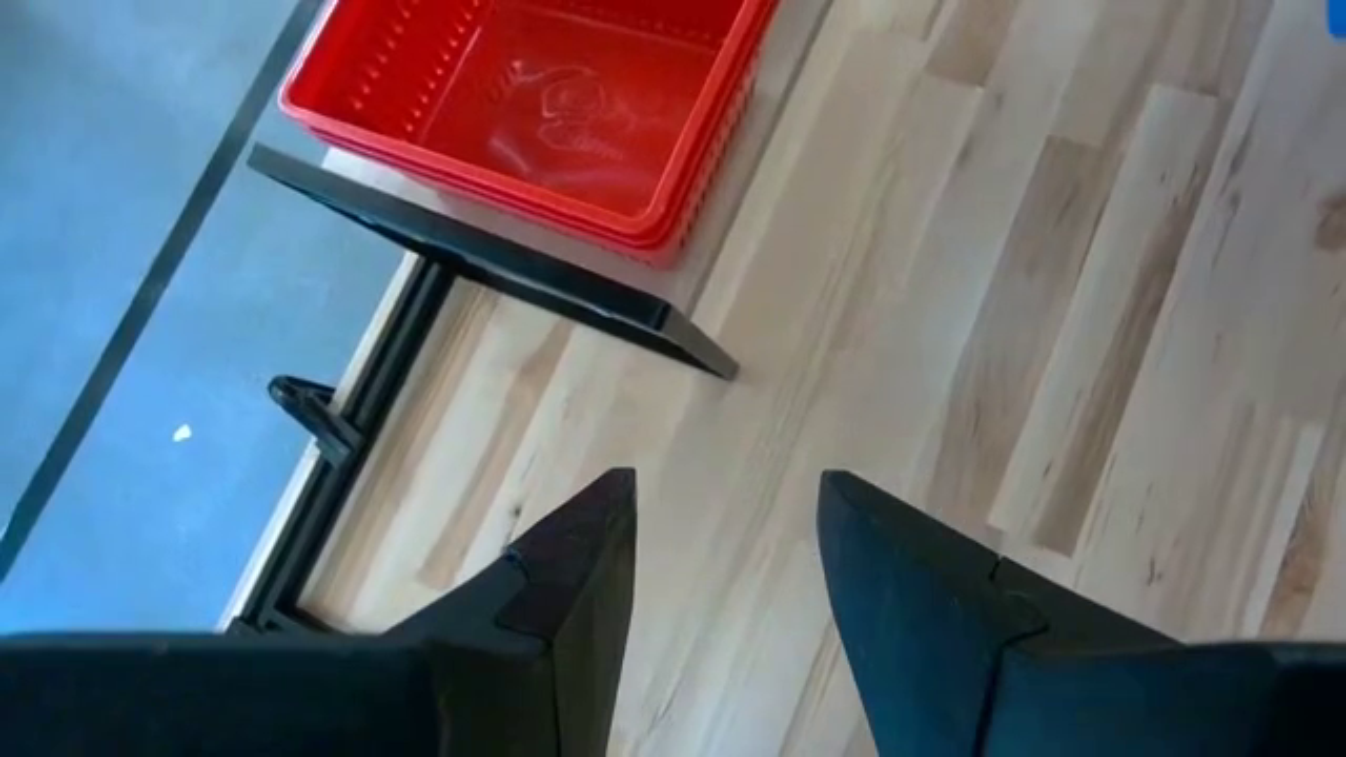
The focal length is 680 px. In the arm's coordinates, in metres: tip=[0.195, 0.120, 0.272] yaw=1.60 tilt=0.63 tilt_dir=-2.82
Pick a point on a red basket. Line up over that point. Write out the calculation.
Red basket: pixel (554, 106)
Spot straight below the gripper: (803, 542)
Error right in the image ≈ -0.093 m
Error up in the image ≈ 0.184 m
Image right, in the arm's axes = (cos(yaw), sin(yaw)) = (cos(1.60), sin(1.60)) = (-0.029, 1.000)
Image up, in the arm's axes = (-sin(yaw), cos(yaw)) = (-1.000, -0.029)
Move = error right × image right + error up × image up = -0.093 × (-0.029, 1.000) + 0.184 × (-1.000, -0.029) = (-0.181, -0.098) m
New position = tip + move = (0.195, 0.120) + (-0.181, -0.098) = (0.014, 0.022) m
Length of the move = √((-0.181)² + (-0.098)²) = 0.206 m
Already lined up (within 0.02 m)? 0.206 ≥ 0.02, so no
